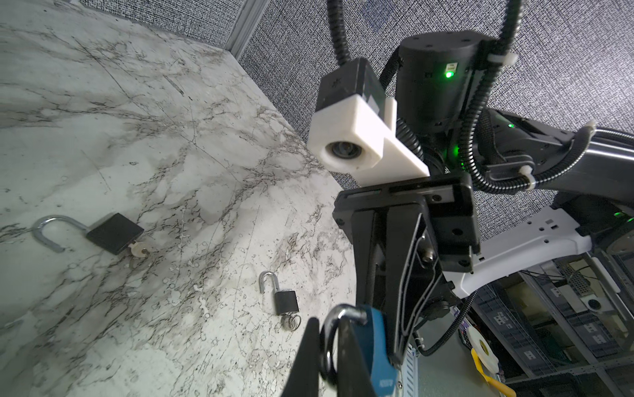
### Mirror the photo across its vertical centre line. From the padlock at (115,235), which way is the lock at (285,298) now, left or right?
left

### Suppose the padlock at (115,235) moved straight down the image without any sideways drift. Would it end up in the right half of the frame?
no

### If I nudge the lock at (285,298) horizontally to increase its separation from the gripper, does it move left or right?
left

